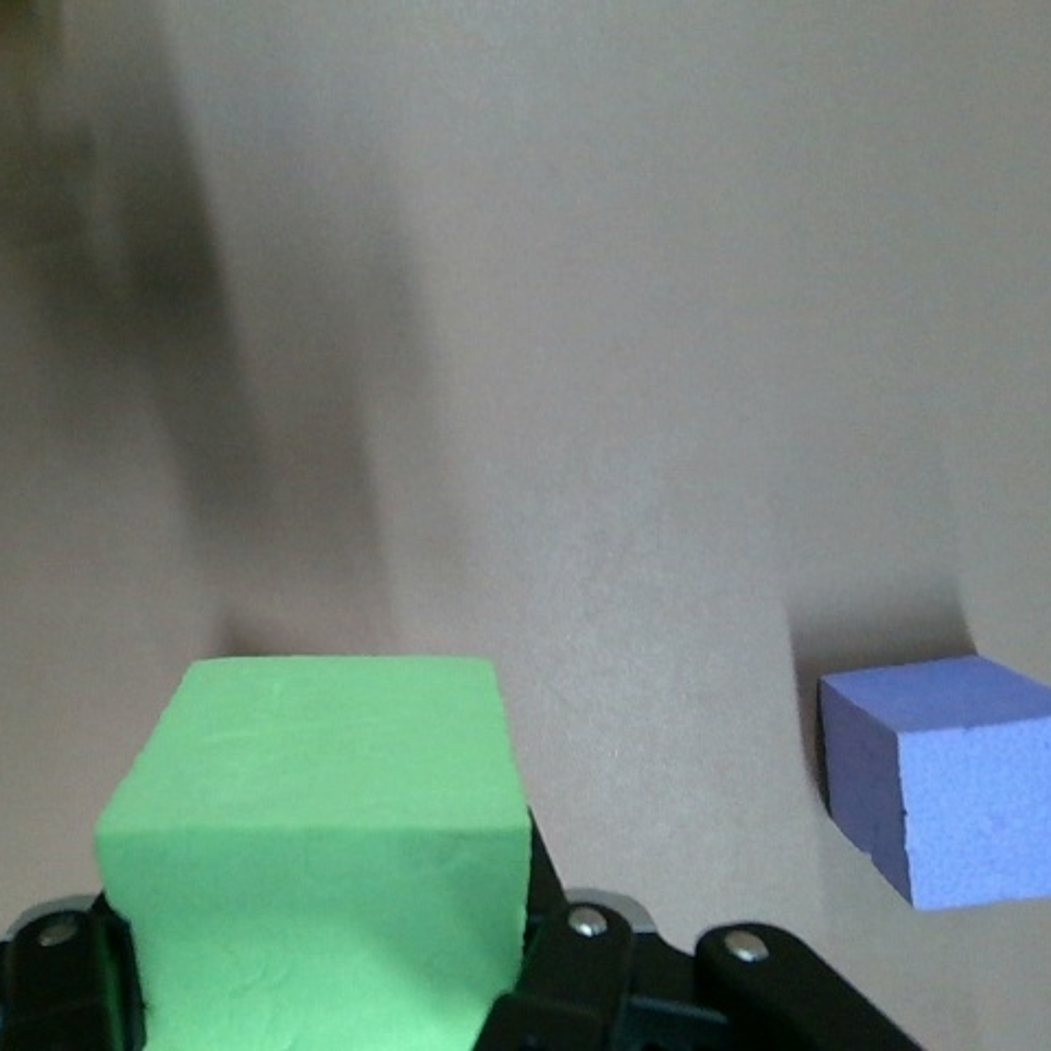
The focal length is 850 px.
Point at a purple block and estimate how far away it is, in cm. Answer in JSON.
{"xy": [966, 776], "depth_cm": 25.4}
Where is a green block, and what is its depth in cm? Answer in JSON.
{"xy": [316, 846], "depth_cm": 11.2}
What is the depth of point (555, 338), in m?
0.305
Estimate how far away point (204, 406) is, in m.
0.316
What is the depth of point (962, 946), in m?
0.322
